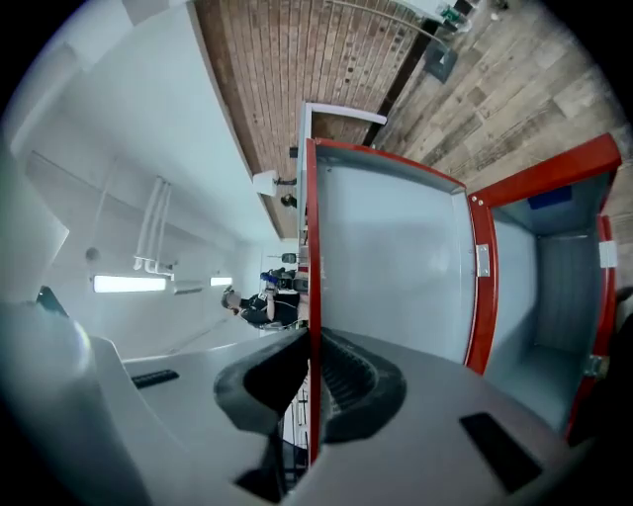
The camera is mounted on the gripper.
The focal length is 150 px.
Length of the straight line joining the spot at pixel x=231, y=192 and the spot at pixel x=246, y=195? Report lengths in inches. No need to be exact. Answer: 9 in.
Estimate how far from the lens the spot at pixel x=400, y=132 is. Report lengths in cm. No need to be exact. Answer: 86 cm.
